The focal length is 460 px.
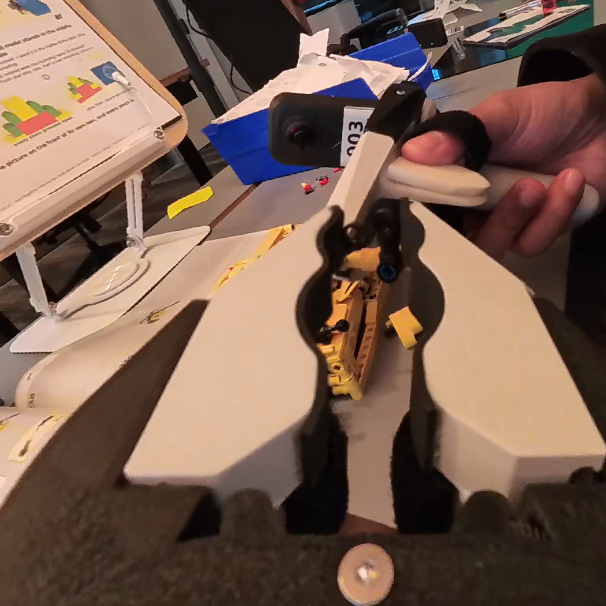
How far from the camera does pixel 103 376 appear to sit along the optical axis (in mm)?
391

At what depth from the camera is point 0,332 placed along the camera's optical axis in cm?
191.0

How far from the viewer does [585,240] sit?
10.54 inches

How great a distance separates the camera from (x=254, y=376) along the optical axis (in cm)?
8.2

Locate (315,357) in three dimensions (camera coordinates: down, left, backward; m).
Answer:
(0.009, -0.003, -0.083)

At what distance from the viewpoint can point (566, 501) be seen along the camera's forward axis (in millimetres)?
59

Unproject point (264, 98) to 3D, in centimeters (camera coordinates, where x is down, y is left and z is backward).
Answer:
(-31.2, 5.3, -68.9)

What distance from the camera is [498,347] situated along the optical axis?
0.080 meters

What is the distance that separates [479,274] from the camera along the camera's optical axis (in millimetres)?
96

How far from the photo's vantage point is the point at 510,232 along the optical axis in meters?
0.218

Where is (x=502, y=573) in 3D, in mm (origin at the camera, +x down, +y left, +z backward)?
(29, -22, -51)

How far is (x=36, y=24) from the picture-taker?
52.7cm
